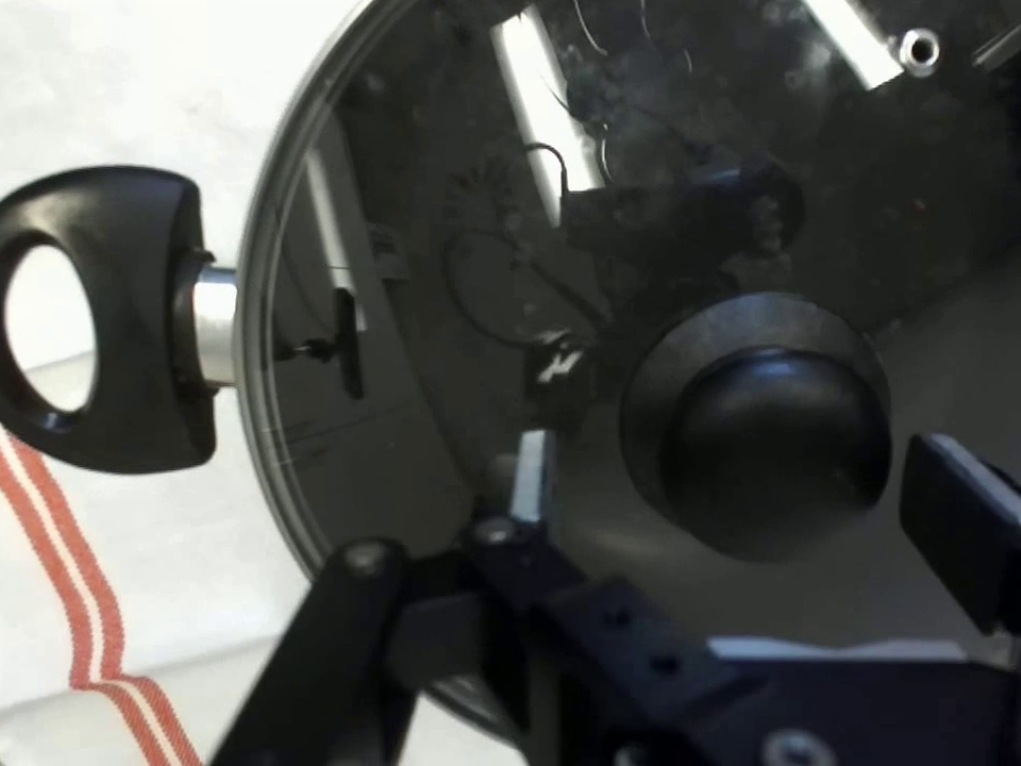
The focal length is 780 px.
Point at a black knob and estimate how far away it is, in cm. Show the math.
Position in the image: (773, 464)
Edges: (668, 512), (871, 387)
Size in the image = sqrt((871 - 668)^2 + (512 - 387)^2) = 238 px
Actual size ≈ 4.5 cm
Distance from the camera = focal length * actual size / size in the image = 780 * 4.5 / 238 = 14.7 cm
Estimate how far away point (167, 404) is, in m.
0.216
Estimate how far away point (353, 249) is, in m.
0.186
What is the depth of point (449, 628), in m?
0.112
